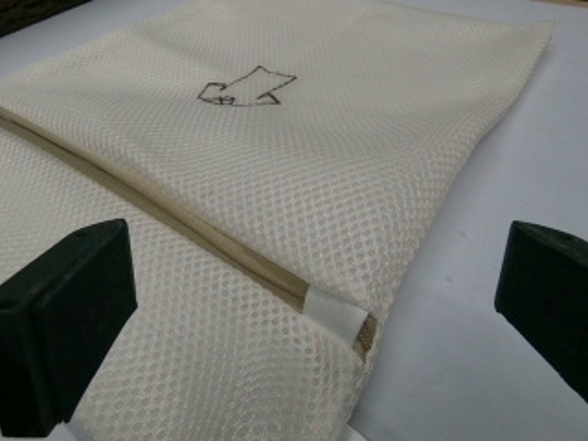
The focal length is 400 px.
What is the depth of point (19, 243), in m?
0.184
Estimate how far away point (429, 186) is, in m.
0.172
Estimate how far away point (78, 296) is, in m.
0.071
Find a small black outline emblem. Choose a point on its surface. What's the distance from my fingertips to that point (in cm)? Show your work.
Where the fingertips would meet: pixel (310, 243), depth ≈ 11.2 cm
Small black outline emblem: pixel (247, 94), depth ≈ 26.4 cm
Forward = object depth - fingertip depth = 26.4 - 11.2 = 15.2 cm
Right of the fingertips ≈ -3.0 cm
Down from the fingertips ≈ -8.9 cm
Distance = √(forward² + right² + down²) = √(15.2² + (-3.0)² + (-8.9)²) = 17.9 cm
